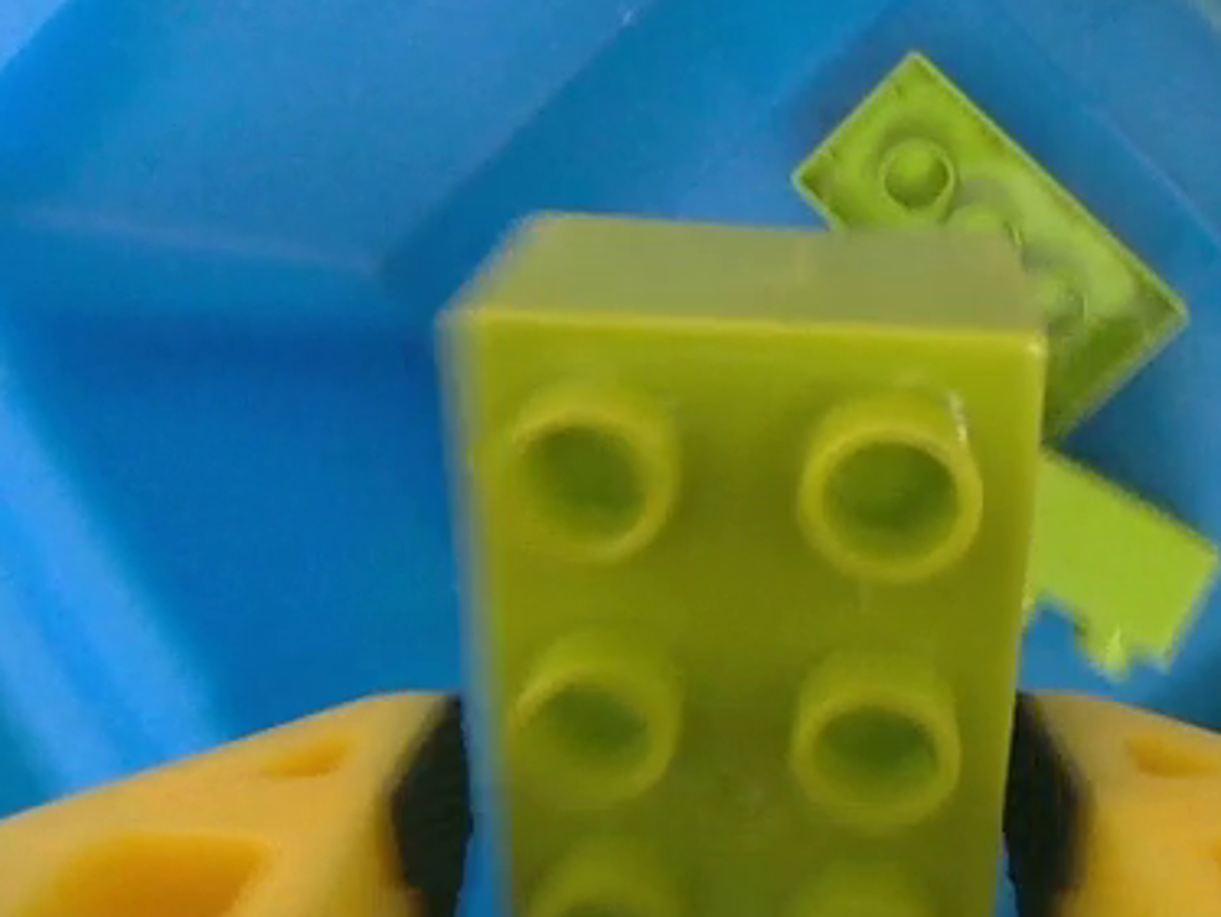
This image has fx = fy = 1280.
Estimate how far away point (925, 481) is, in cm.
7.5
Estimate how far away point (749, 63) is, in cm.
24.3
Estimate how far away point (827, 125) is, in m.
0.24
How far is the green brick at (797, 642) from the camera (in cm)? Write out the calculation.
Real size ~ 3.4 cm
Edge pixels: (475, 642), (1013, 642)
Size in the image = 1013 - 475 = 538 px
Distance from the camera = focal length * real size / size in the image = 1280 * 3.4 / 538 = 8.1 cm
